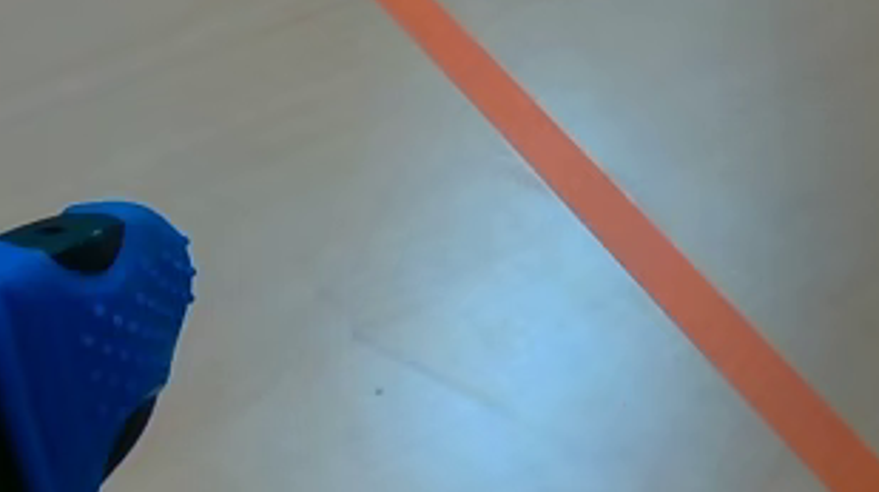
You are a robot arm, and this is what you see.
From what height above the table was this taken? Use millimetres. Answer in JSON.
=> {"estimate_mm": 301}
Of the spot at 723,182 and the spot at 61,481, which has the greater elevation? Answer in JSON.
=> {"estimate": "spot at 61,481"}
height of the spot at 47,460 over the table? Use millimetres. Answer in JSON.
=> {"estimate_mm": 215}
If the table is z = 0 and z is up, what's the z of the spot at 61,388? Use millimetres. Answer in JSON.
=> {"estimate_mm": 219}
